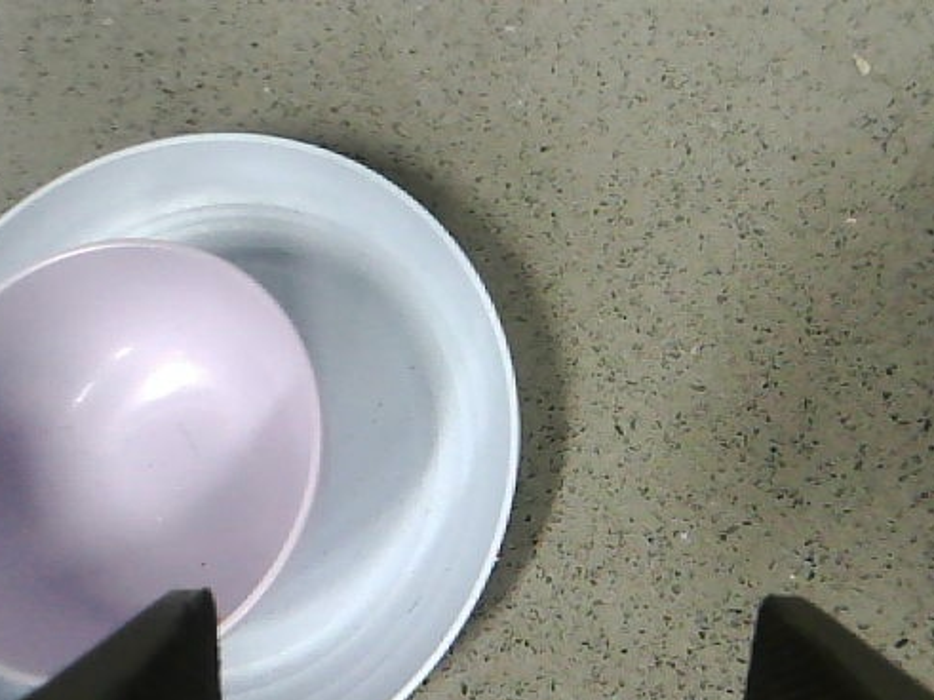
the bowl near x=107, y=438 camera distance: 32.9 cm.
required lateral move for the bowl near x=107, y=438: Left.
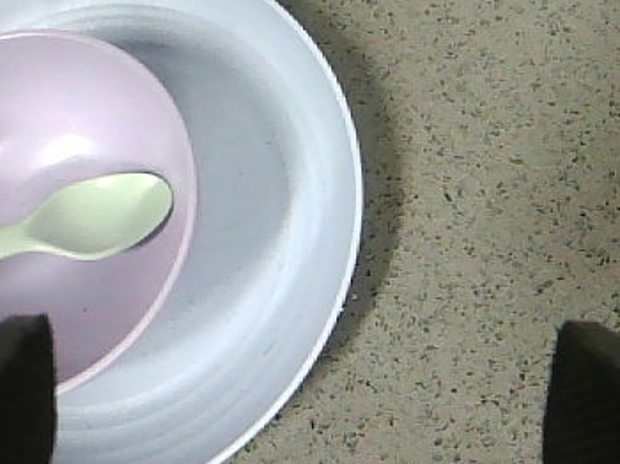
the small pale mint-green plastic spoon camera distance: 33.2 cm.
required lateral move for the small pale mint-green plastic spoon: Left.
